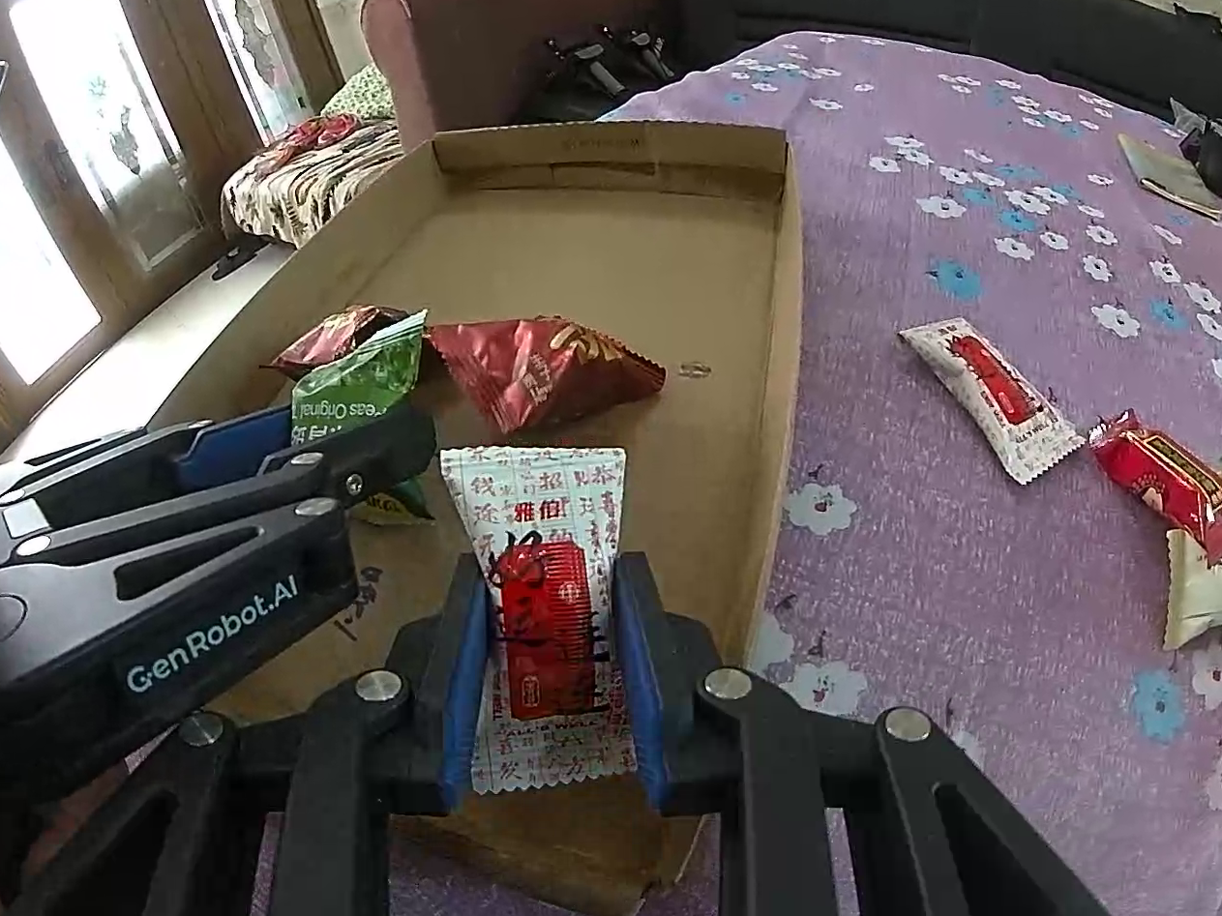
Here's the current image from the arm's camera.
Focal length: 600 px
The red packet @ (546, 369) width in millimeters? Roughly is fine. Something like 31 mm.
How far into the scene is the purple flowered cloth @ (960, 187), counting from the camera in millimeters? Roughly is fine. Somewhere near 258 mm.
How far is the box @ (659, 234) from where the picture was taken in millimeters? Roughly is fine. 265 mm from the camera.
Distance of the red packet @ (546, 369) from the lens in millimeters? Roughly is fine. I'd estimate 162 mm.
